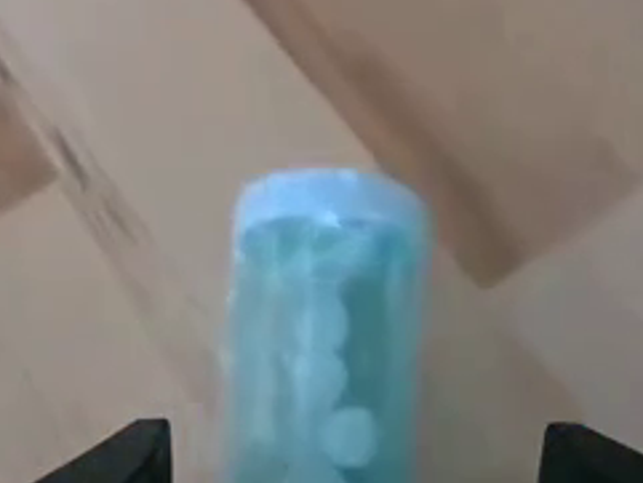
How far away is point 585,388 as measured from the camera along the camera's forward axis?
13.0 cm

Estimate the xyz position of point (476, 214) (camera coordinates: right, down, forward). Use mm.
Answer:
(25, -4, 142)

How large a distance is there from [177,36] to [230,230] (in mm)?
40

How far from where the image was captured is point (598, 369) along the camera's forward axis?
0.429 feet

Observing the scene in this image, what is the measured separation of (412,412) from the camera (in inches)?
5.10

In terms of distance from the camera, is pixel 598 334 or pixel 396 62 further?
pixel 396 62

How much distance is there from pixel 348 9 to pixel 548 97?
0.127ft

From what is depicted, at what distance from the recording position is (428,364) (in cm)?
13.3

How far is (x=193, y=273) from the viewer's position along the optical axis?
5.51 inches

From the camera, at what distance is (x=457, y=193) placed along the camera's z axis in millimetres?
144

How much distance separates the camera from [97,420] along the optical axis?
131mm

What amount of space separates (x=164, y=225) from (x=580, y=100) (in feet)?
0.240

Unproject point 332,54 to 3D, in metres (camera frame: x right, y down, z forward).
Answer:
(0.002, -0.033, 0.155)

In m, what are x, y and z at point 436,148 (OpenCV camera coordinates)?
(0.019, -0.015, 0.147)

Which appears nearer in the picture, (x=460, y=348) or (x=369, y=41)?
(x=460, y=348)

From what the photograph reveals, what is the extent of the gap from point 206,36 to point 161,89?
13mm

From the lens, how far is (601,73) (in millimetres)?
151

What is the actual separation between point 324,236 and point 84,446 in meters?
0.051

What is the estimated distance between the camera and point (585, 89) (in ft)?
0.493

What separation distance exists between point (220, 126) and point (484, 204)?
4.7 cm

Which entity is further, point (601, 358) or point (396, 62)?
point (396, 62)
